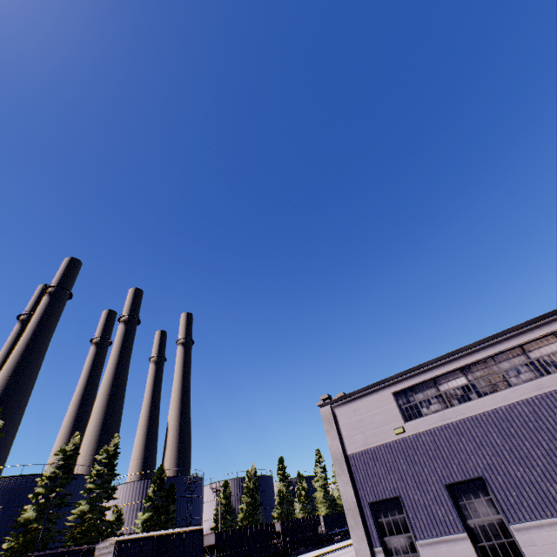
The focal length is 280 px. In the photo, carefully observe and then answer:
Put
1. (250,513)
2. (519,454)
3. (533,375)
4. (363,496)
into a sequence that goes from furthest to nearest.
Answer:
(250,513) > (363,496) > (533,375) > (519,454)

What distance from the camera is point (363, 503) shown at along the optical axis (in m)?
12.9

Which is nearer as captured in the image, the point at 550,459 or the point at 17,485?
the point at 550,459

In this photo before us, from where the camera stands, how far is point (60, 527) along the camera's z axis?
34.3 meters

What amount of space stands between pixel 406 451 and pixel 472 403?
368 centimetres

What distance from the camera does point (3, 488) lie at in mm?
33219

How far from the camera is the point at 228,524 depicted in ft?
165

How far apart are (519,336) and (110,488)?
4857 cm

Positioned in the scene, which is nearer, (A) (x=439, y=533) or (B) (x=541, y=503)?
(B) (x=541, y=503)

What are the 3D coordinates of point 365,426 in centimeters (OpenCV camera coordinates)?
(453, 763, 1441)

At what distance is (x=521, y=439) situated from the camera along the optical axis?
10.8 m

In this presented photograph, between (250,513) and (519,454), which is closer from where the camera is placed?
(519,454)

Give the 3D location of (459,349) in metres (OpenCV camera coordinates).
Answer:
(8.71, 3.40, 13.37)

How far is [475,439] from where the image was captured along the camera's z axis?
1165cm

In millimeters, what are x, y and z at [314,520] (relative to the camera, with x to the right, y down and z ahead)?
(6399, 42944, 49344)

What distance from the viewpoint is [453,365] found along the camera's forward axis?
43.8 feet

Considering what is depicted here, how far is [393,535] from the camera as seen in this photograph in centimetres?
1189

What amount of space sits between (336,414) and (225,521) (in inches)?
2031

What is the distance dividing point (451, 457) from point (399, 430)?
2.15 metres

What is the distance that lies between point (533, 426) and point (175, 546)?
36759mm

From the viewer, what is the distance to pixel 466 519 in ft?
35.6

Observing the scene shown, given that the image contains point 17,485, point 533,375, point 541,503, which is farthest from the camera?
point 17,485

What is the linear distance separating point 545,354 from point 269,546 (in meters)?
46.2
